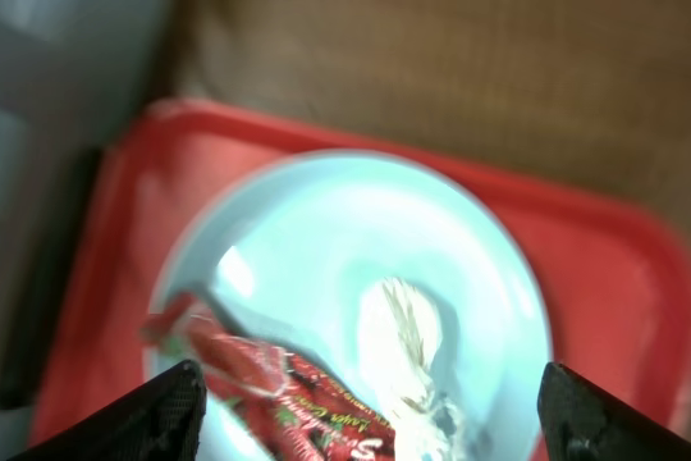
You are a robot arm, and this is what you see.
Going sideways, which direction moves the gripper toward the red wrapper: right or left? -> left
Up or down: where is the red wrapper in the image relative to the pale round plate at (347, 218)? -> down
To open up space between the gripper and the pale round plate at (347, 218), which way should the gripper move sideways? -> right
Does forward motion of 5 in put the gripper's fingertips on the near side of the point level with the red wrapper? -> nope
